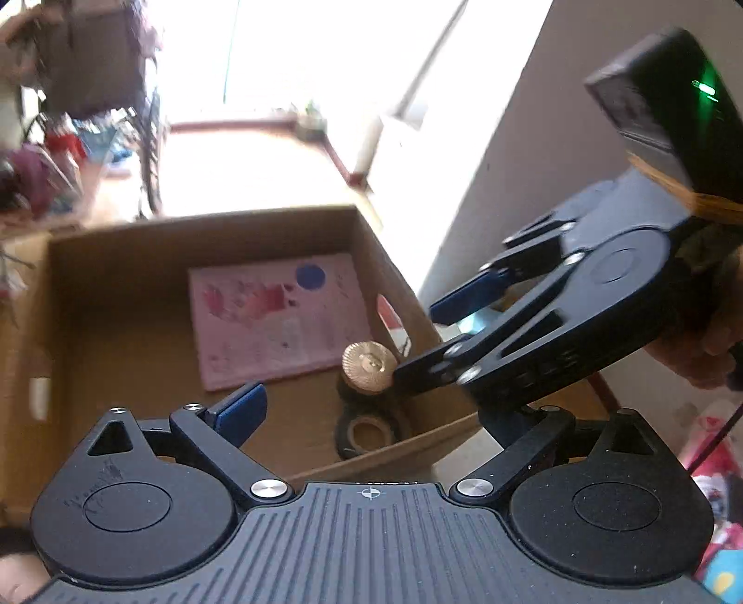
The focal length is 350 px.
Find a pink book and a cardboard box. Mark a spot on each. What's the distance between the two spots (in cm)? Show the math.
Pink book: at (282, 317), depth ≈ 37.0 cm
Cardboard box: at (101, 309), depth ≈ 32.1 cm
Offset across the image ≈ 21.7 cm
Depth offset = 37.0 - 32.1 = 4.9 cm
Straight-line distance = √(offset across the image² + depth offset²) = √(21.7² + 4.9²) = 22.2 cm
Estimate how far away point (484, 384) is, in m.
0.103
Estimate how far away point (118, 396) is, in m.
0.279
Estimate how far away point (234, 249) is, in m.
0.355
